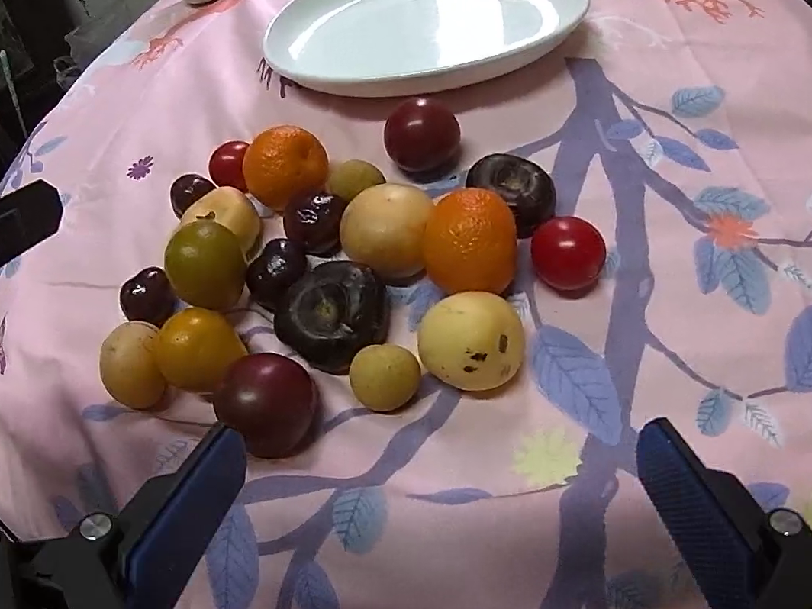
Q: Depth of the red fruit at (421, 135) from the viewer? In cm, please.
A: 23.0 cm
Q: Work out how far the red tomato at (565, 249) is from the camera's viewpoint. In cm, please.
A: 18.5 cm
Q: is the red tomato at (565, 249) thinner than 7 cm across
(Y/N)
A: Y
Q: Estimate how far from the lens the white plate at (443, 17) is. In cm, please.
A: 34.0 cm
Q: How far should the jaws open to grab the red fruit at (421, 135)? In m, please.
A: 0.039 m
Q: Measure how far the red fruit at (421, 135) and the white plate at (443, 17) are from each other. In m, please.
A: 0.183 m
